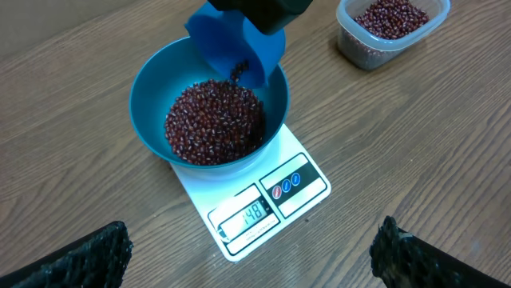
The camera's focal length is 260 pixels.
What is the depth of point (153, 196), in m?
0.33
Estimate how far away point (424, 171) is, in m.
0.35
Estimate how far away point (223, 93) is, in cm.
32.5
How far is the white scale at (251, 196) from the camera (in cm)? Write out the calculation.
Real span: about 15.1 cm
Opposite edges: (201, 215), (306, 151)
Apparent span = sqrt((306 - 201)^2 + (215 - 151)^2) = 123 px
Depth = focal length * real span / apparent span = 260 * 15.1 / 123 = 31.9 cm
